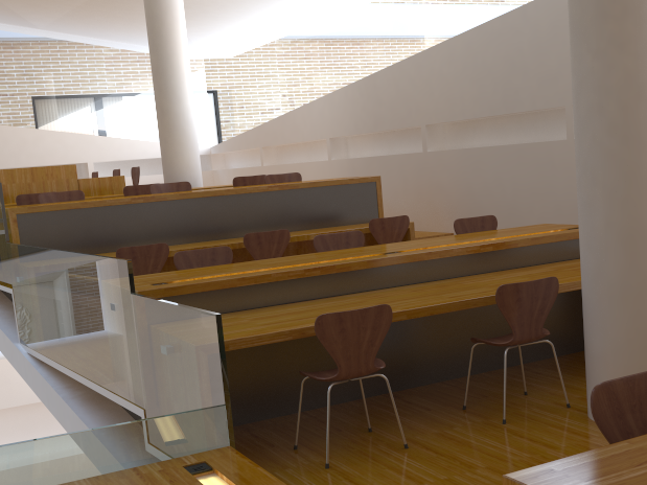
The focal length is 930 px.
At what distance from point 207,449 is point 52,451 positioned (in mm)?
594

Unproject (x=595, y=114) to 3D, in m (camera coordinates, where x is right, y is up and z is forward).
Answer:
(1.24, 0.58, 4.18)

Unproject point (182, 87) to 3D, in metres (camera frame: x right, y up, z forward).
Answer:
(-1.55, 1.71, 10.56)

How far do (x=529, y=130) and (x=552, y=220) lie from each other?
94 cm

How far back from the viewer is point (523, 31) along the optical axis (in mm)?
7578

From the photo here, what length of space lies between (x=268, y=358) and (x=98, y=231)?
9.69ft

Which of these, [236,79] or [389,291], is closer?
[389,291]

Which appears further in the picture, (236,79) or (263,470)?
(236,79)

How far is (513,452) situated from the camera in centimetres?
405

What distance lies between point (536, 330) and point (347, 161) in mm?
6342

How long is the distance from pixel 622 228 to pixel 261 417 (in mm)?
2145

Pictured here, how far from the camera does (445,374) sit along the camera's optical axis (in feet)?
18.0

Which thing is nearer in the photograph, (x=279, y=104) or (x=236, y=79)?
(x=279, y=104)

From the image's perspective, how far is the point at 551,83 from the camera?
24.0 feet

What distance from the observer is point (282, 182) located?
30.1 ft

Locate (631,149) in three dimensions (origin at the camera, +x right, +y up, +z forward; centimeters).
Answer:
(139, 42, 412)

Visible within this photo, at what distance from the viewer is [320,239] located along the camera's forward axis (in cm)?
639

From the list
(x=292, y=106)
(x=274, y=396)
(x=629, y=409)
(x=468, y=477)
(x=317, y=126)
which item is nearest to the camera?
(x=629, y=409)

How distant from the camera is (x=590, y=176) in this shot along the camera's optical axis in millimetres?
4239

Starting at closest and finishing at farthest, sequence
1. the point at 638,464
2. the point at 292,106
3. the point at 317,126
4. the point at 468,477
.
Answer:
the point at 638,464 → the point at 468,477 → the point at 317,126 → the point at 292,106

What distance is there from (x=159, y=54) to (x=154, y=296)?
6.26 m

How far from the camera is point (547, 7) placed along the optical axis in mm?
7275

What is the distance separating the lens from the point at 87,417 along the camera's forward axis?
582 centimetres
